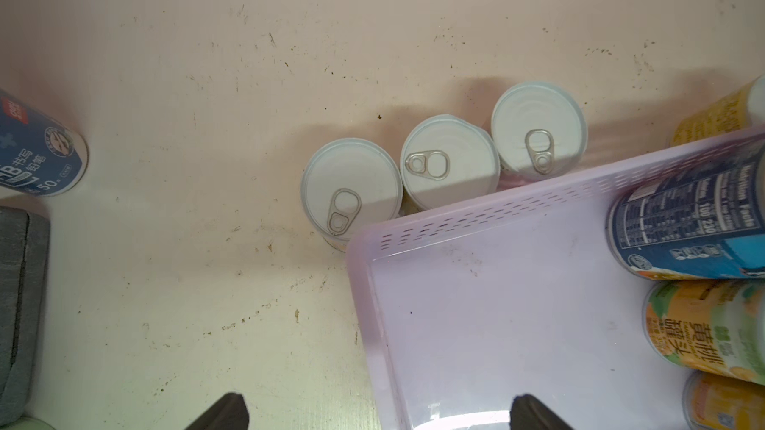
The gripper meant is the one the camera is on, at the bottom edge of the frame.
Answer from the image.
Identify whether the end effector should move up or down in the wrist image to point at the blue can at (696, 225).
up
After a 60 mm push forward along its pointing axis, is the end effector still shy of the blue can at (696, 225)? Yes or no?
yes
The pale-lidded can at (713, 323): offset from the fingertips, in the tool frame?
248 mm to the right, 52 mm down, 101 mm forward
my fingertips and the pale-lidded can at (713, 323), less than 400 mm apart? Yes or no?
yes
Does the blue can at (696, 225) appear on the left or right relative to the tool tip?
right
